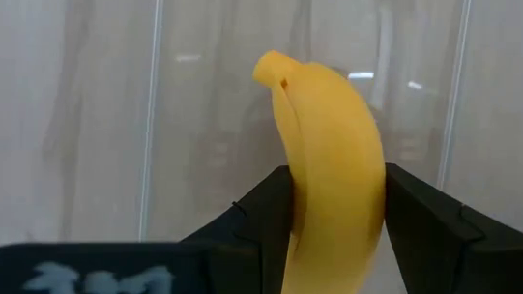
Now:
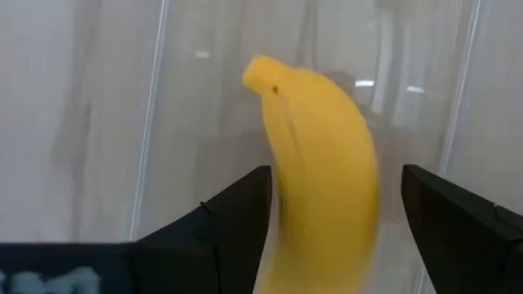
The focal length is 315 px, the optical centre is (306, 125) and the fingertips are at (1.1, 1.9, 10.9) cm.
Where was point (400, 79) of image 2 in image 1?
[400, 75]
